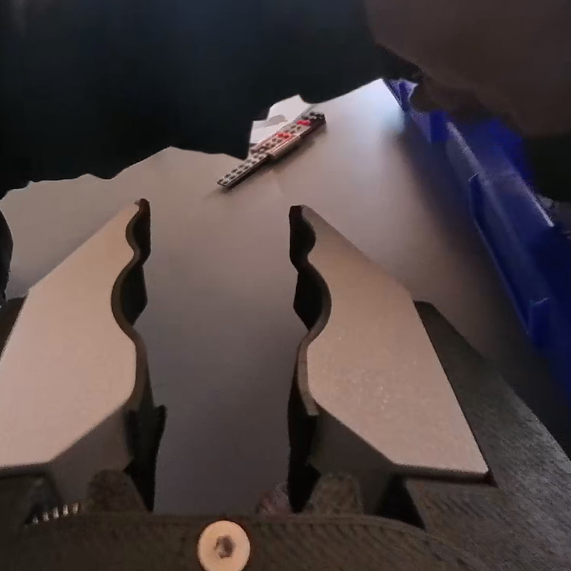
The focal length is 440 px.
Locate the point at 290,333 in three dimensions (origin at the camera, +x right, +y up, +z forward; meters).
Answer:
(-0.001, -0.024, 0.238)

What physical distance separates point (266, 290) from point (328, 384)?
19.1 cm

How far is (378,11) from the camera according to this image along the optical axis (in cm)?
13.7

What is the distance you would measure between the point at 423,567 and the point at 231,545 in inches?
0.86

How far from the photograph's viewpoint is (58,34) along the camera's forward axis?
0.625 ft

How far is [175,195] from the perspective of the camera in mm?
399

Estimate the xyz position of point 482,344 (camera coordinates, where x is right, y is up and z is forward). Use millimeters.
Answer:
(80, -23, 204)

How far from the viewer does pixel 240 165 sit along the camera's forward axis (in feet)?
1.263

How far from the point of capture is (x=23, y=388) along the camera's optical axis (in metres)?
0.069

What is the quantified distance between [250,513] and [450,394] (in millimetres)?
127

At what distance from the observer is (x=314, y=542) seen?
0.181ft

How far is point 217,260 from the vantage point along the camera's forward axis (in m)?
0.306

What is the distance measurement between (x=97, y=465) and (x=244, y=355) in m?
0.169

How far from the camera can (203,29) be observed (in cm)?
15.9

